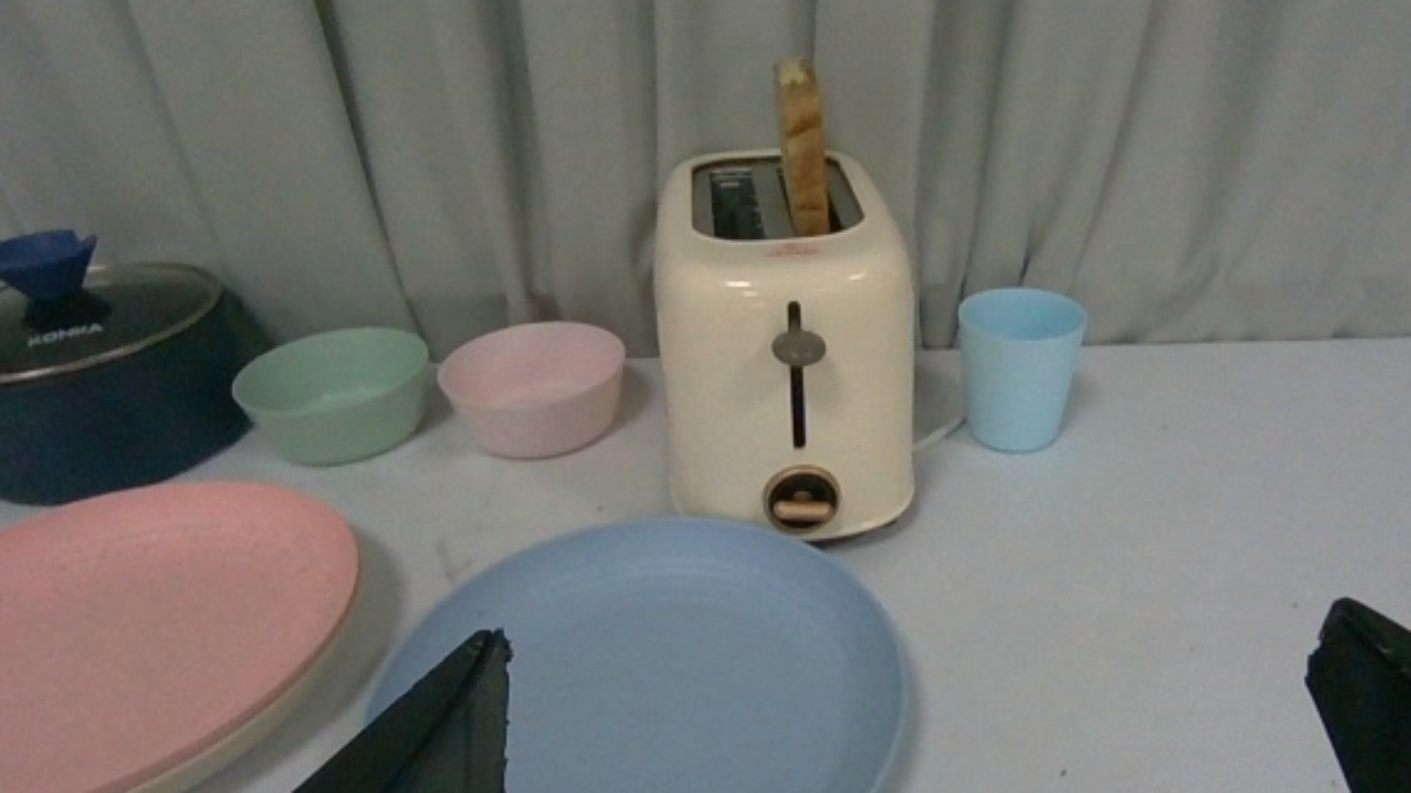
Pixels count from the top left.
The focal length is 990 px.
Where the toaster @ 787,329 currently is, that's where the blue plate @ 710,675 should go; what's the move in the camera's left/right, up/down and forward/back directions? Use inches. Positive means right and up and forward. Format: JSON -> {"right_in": 1.4, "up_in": 6.2, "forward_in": 0.5}
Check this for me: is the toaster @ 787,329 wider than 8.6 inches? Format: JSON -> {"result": false}
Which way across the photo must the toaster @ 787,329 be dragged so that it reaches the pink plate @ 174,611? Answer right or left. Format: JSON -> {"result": "left"}
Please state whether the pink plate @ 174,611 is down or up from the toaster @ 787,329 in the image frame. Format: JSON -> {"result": "down"}
